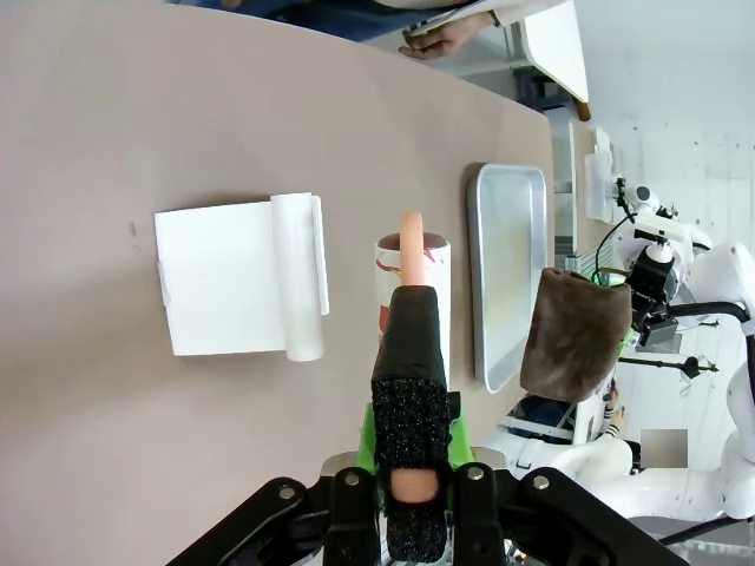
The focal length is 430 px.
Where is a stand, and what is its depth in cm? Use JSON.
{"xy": [236, 277], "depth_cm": 27.5}
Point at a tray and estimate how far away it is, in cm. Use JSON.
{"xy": [510, 272], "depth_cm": 73.0}
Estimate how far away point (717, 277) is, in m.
0.51
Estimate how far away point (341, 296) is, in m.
0.42
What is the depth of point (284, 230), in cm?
25.6
